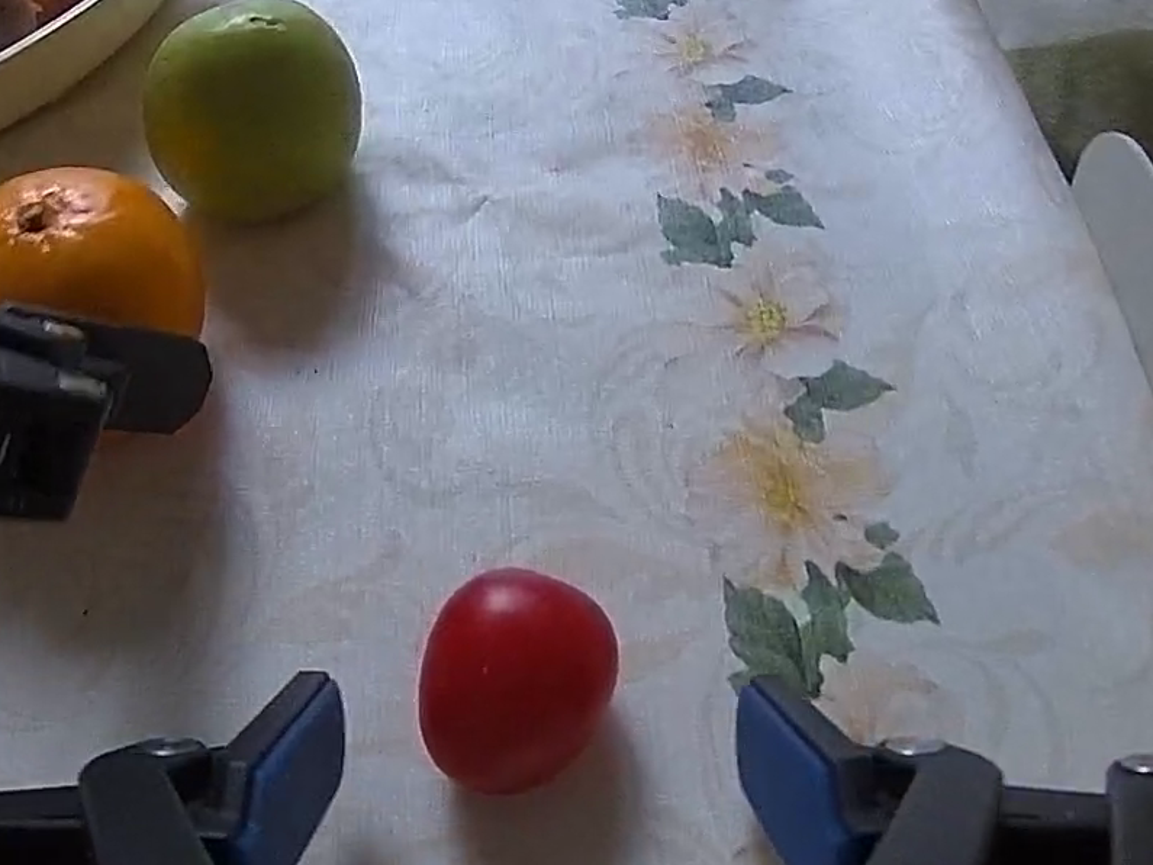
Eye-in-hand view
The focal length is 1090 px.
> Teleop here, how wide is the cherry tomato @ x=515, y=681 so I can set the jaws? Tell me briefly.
The width of the cherry tomato @ x=515, y=681 is 29 millimeters.
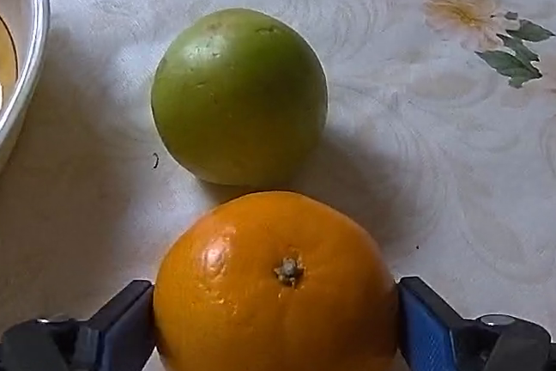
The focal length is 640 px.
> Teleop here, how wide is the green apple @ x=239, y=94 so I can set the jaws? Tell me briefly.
The width of the green apple @ x=239, y=94 is 53 millimeters.
